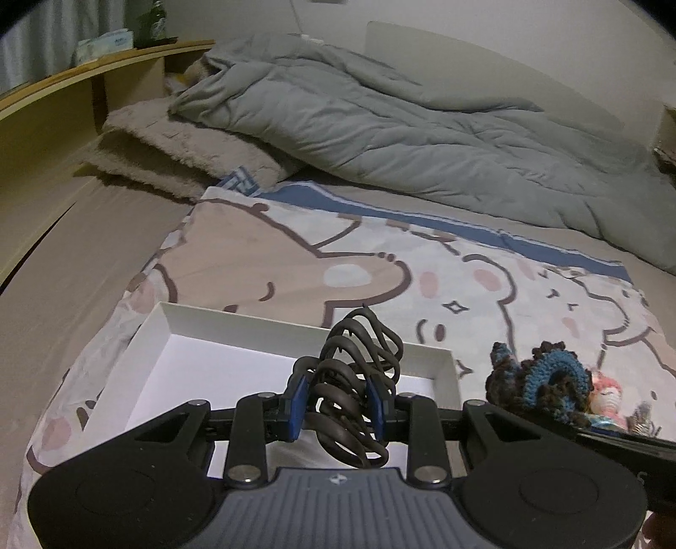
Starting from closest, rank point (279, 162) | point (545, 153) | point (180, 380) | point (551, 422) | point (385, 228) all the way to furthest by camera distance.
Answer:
point (551, 422), point (180, 380), point (385, 228), point (279, 162), point (545, 153)

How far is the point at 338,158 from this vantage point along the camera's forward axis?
58.5 cm

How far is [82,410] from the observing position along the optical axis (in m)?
0.226

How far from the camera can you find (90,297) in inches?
13.99

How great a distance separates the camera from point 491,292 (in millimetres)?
432

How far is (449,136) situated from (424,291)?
19.22 inches

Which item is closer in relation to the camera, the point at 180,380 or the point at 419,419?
the point at 419,419

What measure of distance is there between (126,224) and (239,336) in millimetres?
368

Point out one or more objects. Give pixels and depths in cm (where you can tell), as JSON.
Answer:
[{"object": "white box", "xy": [235, 326], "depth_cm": 31.3}, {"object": "hair clip", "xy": [356, 381]}]

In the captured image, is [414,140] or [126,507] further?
[414,140]

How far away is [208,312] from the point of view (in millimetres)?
307

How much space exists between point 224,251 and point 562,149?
3.336 ft

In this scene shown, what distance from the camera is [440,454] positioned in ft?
0.224

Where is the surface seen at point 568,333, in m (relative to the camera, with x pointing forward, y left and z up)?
(0.395, -0.359, -0.039)

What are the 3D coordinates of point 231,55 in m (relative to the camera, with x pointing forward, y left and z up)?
(0.568, 0.265, 0.631)

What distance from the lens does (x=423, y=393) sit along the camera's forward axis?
0.311 metres

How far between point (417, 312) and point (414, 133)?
0.458m

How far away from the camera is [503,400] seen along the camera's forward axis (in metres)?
0.171
